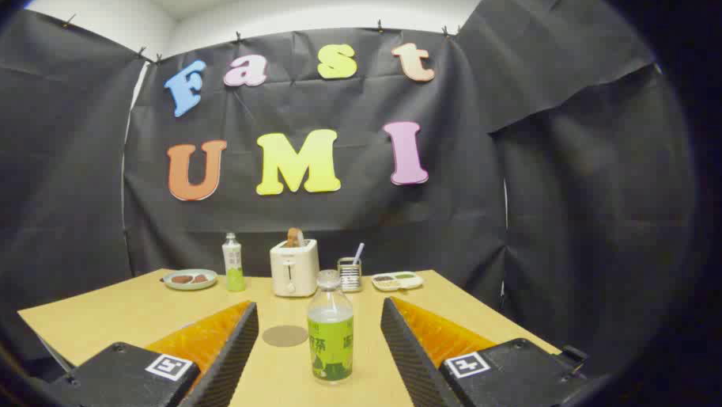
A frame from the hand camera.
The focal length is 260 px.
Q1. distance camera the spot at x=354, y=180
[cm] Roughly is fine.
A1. 101 cm

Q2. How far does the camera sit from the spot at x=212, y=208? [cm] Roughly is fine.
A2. 93 cm

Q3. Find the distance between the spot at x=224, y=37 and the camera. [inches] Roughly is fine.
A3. 39 in

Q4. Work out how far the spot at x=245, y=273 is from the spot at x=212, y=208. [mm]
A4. 341 mm

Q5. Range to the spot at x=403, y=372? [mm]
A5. 96 mm

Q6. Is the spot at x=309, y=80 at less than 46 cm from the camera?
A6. no

